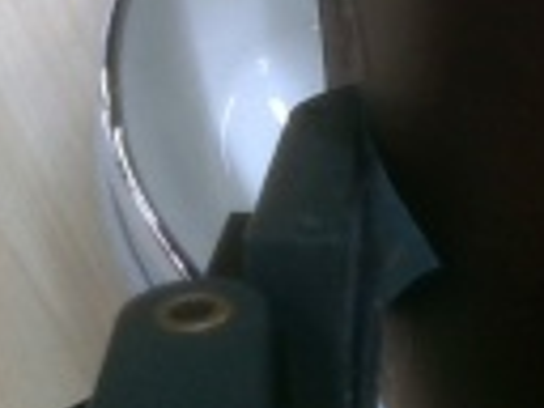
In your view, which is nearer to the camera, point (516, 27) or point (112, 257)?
point (516, 27)

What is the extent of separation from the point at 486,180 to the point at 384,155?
12 millimetres

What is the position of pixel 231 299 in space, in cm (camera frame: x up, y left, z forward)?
(-0.7, 0.3, 7.2)

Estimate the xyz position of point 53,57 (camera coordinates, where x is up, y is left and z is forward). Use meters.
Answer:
(0.039, 0.057, 0.253)

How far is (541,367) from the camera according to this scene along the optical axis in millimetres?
90

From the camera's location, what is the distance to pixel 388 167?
0.087 meters

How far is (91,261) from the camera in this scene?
0.805 ft

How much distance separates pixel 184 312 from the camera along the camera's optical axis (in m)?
0.073

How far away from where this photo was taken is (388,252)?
86 millimetres

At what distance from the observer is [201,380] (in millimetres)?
64

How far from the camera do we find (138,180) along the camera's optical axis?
181 mm

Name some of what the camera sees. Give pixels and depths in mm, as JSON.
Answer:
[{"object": "white bowl", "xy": [197, 87], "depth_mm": 207}, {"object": "brown zipped wallet", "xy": [503, 14], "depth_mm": 70}]

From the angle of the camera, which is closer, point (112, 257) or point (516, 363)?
point (516, 363)

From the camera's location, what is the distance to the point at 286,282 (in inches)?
2.95

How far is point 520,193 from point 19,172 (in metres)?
0.187

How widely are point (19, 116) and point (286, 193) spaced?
181 mm
